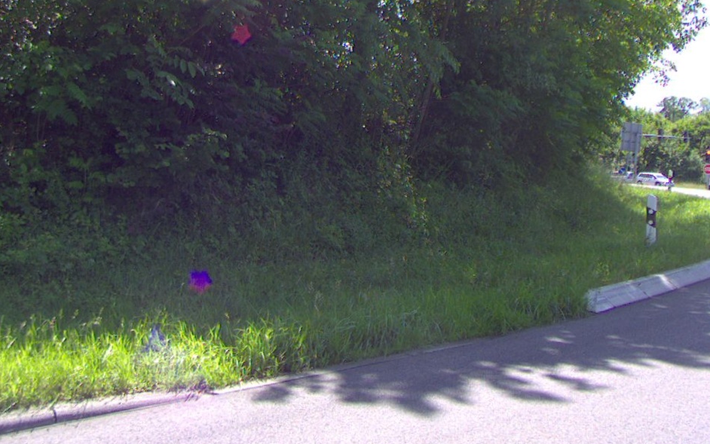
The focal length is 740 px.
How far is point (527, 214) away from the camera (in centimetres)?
1526

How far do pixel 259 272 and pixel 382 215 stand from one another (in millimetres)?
3239

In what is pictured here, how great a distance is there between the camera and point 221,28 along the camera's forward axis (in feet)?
30.9

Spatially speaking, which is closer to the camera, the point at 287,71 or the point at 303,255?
the point at 303,255

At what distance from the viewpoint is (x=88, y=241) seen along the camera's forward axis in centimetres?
783

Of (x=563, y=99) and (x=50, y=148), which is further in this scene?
(x=563, y=99)

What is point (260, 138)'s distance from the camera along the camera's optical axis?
1075 cm

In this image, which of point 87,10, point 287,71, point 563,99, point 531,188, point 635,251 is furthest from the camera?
point 531,188

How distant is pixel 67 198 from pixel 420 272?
167 inches

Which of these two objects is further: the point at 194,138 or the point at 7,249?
the point at 194,138

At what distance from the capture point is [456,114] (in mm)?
14830

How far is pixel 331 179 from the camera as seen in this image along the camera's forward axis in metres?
11.8

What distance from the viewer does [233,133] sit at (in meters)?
9.98

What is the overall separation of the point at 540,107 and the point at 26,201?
1092 cm

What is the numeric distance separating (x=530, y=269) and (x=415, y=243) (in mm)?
2443

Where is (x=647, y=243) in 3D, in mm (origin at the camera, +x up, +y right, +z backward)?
(-238, 3950, -11230)

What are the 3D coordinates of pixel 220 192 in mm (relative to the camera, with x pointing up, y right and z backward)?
(369, -1821, -9959)

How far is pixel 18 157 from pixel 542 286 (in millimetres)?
5787

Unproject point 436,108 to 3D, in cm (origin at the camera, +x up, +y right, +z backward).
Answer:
(206, 150, -1434)

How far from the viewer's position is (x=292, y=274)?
8.82m

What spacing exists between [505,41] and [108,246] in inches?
359

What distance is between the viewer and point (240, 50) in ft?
29.2

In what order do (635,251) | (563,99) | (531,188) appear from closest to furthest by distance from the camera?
1. (635,251)
2. (563,99)
3. (531,188)
